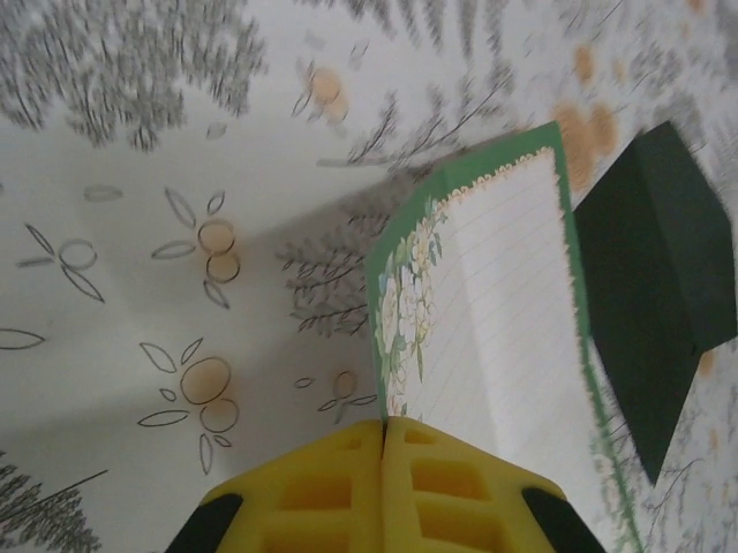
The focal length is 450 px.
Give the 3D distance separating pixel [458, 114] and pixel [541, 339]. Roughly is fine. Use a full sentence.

As the crow flies, pixel [458, 114] to pixel [541, 339] is 106 mm.

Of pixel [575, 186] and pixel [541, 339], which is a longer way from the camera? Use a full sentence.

Out of pixel [575, 186] and pixel [541, 339], the one further from the camera is pixel [575, 186].

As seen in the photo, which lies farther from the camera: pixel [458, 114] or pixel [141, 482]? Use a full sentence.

Between pixel [458, 114] and pixel [141, 482], the greater distance from the camera belongs to pixel [458, 114].

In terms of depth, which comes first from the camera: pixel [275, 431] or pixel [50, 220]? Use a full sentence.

Looking at pixel [275, 431] and pixel [50, 220], the camera sits closer to pixel [50, 220].

